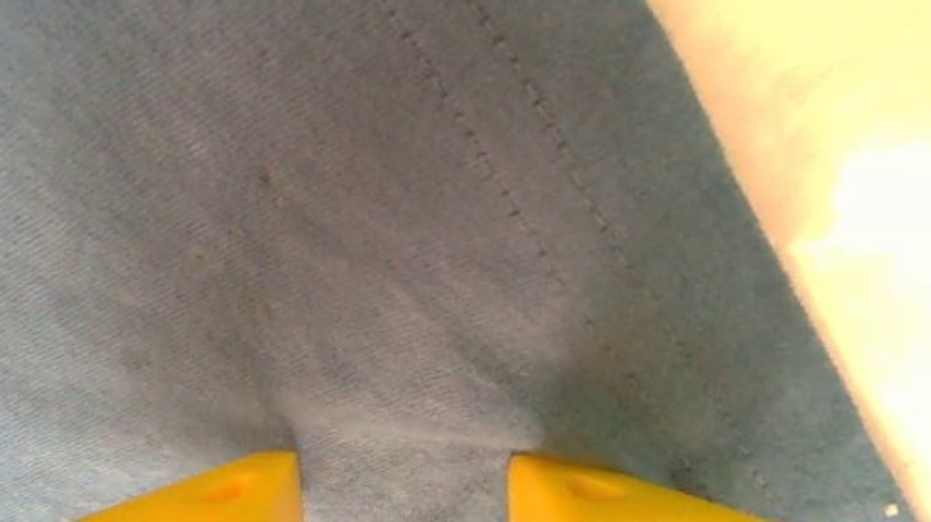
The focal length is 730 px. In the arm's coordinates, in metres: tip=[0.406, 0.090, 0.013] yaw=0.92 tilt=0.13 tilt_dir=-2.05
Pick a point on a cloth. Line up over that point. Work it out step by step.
Cloth: at (262, 116)
Where the gripper would land: (406, 482)
Gap right in the picture: about -0.013 m
Gap up in the picture: about 0.050 m
Picture right, in the arm's axes = (cos(yaw), sin(yaw)) = (cos(0.92), sin(0.92)) = (0.606, 0.796)
Picture up, in the arm's axes = (-sin(yaw), cos(yaw)) = (-0.796, 0.606)
Move = gap right * picture right + gap up * picture up = -0.013 * (0.606, 0.796) + 0.050 * (-0.796, 0.606) = (-0.048, 0.020) m
Target = tip + move = (0.406, 0.090) + (-0.048, 0.020) = (0.358, 0.110) m
Distance to move = sqrt((-0.048)^2 + 0.020^2) = 0.052 m
Lined up before the move (within 0.02 m)? 0.052 >= 0.02, so no
